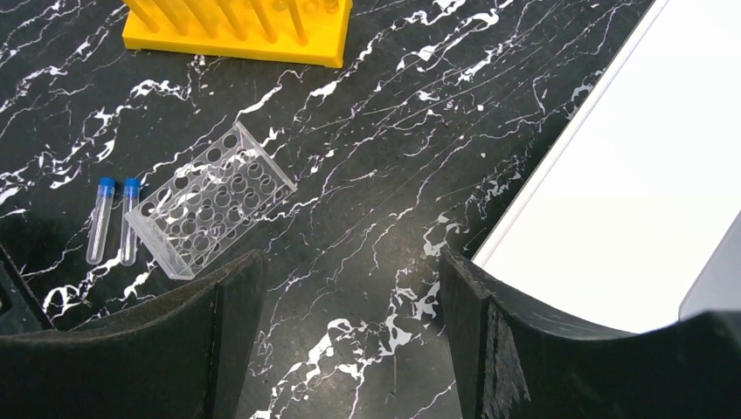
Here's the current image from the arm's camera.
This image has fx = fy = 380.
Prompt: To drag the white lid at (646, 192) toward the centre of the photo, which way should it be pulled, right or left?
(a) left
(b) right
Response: a

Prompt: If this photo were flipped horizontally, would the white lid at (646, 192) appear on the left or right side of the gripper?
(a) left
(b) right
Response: a

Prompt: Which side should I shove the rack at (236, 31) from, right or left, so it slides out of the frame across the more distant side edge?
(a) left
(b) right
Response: a

